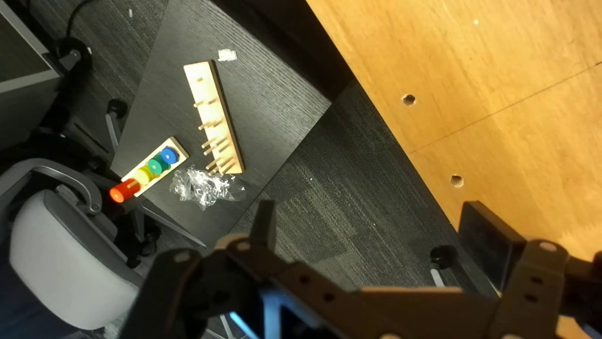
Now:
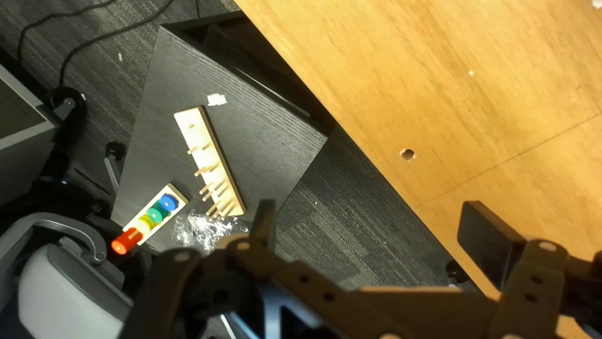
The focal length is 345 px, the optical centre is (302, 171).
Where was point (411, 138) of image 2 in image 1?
[414, 84]
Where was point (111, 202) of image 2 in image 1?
[109, 158]
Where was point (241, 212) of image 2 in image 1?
[239, 170]
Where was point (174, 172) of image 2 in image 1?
[178, 125]
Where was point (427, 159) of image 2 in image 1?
[426, 105]
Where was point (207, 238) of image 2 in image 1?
[204, 194]
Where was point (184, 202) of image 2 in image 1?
[185, 157]
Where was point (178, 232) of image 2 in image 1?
[176, 185]
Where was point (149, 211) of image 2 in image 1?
[149, 162]
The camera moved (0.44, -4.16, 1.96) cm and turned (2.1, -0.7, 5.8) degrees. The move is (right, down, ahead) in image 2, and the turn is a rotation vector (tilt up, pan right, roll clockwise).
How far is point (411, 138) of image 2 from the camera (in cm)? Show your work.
In image 1: (414, 84)
Lens distortion: small
With the camera's turn undone = (414, 84) rotated by (-2.1, 0.7, -5.8) degrees = (409, 86)
Shift in y = 86 − 138 = -52 px
Pixels from centre = 86 − 171 = -85 px
Depth = (focal length × move down − pixels from centre × move ahead) ÷ shift = (345 × (-4.16) − (-85) × 1.96) ÷ (-52) = (-1435.2 − (-166.6)) ÷ (-52) = -1268.6 ÷ (-52) = 24.4 cm
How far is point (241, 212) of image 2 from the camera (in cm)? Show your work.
In image 1: (239, 170)
Lens distortion: small
With the camera's turn undone = (239, 170) rotated by (-2.1, 0.7, -5.8) degrees = (244, 189)
Shift in y = 189 − 212 = -23 px
Pixels from centre = 189 − 171 = 18 px
Depth = (focal length × move down − pixels from centre × move ahead) ÷ shift = (345 × (-4.16) − 18 × 1.96) ÷ (-23) = (-1435.2 − 35.28) ÷ (-23) = -1470.48 ÷ (-23) = 63.9 cm
